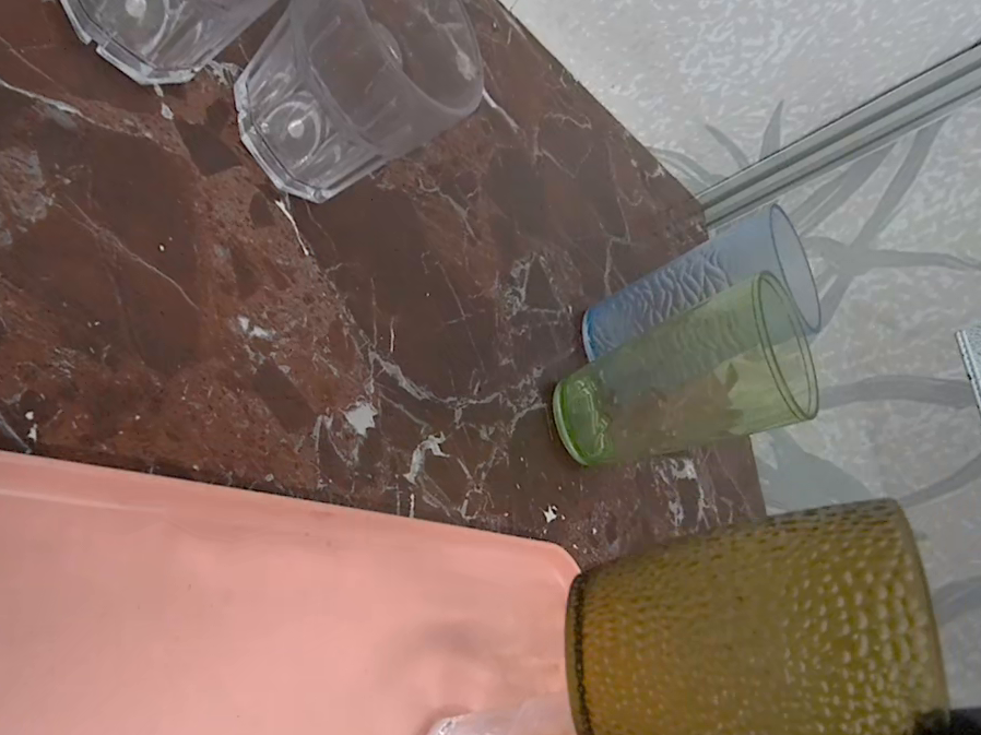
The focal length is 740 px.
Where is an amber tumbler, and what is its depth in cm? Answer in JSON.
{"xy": [753, 644], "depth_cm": 16.9}
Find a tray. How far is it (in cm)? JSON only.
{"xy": [134, 672], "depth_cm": 24.3}
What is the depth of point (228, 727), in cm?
26.2
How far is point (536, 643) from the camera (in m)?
0.407
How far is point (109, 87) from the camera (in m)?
0.297
